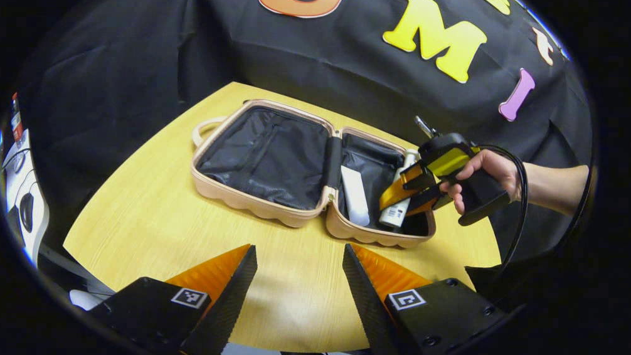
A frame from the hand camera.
Looking through the camera, the suitcase located at (257, 202) is about twenty-six centimetres away.
As far as I can tell, the wooden table located at (157, 224) is twenty-one centimetres from the camera.
In this photo, of the white tube located at (355, 195) and the spot at (217, 136), the more distant one is the white tube located at (355, 195).
The segment joining the white tube located at (355, 195) and the suitcase located at (257, 202) has a length of eighteen centimetres.
The estimated distance from the wooden table located at (157, 224) to the spot at (145, 227) is two centimetres.
In this photo, of the spot at (145, 227) and the spot at (289, 128), the more distant one is the spot at (289, 128).
The spot at (299, 131) is at a depth of forty-three centimetres.
